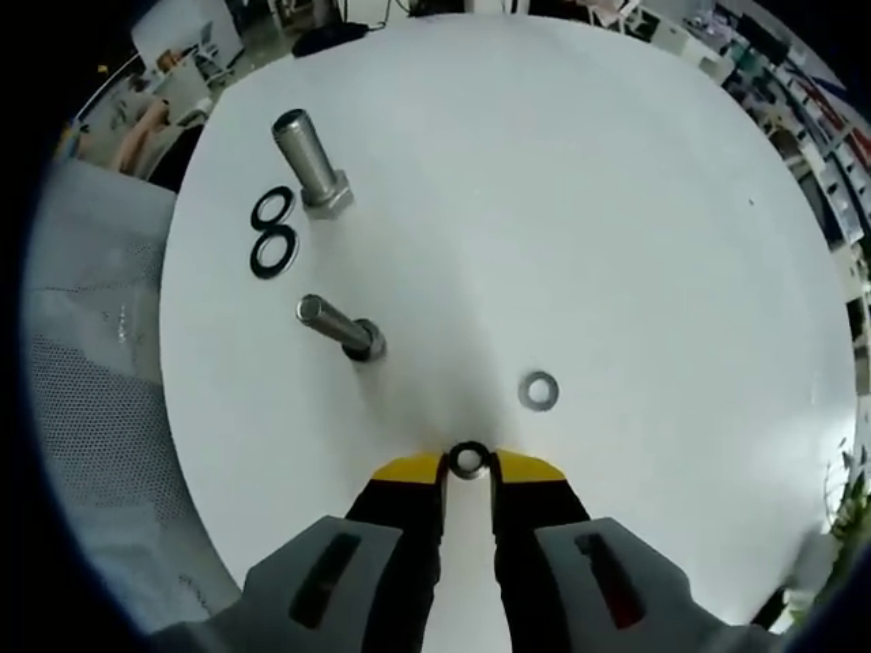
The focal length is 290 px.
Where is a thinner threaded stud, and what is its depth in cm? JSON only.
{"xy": [340, 327], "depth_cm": 8.8}
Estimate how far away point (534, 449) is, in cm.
12.3
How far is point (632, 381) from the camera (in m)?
0.131
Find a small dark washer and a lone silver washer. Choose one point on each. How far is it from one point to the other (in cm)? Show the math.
Small dark washer: pixel (468, 460), depth ≈ 12.1 cm
Lone silver washer: pixel (539, 391), depth ≈ 12.9 cm
Difference in the image plane ≈ 4.5 cm
Depth difference = 12.9 - 12.1 = 0.8 cm
Straight-line distance = √(difference in the image plane² + depth difference²) = √(4.5² + 0.8²) = 4.6 cm
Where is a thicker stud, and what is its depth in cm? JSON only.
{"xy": [306, 161], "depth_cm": 10.8}
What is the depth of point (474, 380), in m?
0.129
